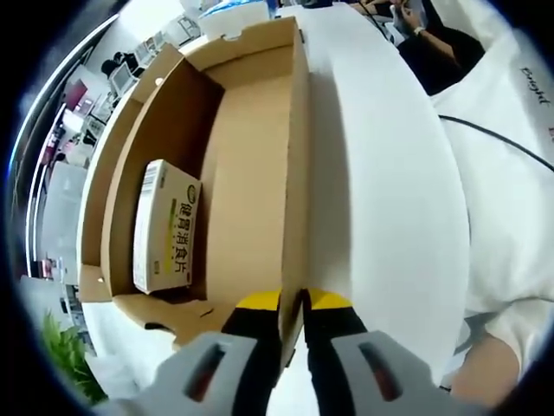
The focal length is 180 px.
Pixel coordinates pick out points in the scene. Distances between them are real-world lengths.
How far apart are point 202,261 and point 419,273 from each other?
0.209 metres

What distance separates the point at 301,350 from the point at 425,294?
12.4 cm

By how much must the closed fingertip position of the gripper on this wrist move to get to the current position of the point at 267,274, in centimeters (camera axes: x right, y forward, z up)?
(-1.6, 2.6, -0.4)

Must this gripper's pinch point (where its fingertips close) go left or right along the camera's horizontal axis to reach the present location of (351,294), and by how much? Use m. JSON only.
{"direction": "right", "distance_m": 0.055}

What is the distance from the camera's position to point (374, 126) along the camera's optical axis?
0.531 feet

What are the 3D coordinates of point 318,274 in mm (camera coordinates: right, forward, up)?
(24, 146, -53)

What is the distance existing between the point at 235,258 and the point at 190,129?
0.167 metres

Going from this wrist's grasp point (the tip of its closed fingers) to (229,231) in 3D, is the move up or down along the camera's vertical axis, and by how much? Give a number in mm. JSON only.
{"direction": "up", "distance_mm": 30}

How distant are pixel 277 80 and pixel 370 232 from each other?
220 mm

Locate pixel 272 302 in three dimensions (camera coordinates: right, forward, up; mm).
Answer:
(-9, 86, -47)

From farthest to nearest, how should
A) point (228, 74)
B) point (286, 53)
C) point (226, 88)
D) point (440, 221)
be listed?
point (226, 88)
point (228, 74)
point (286, 53)
point (440, 221)

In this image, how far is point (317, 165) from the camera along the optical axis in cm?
16.7

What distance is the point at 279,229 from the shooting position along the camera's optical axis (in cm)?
15.7

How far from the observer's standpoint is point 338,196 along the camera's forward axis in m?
0.156

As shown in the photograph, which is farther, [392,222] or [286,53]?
[286,53]

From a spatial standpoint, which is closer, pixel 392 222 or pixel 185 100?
pixel 392 222

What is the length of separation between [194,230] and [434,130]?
28.9 centimetres

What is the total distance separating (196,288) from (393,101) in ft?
1.003

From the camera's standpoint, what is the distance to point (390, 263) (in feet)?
0.437

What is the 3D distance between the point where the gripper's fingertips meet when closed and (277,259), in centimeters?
3.0

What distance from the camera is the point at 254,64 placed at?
0.178 meters

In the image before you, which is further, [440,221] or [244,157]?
[244,157]

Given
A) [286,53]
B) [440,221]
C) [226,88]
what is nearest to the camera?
[440,221]

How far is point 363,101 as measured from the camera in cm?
17.1

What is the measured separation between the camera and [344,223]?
15.0 centimetres

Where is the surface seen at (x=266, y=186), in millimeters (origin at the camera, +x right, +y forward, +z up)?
(-21, 169, 22)

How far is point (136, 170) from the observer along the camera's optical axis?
124mm
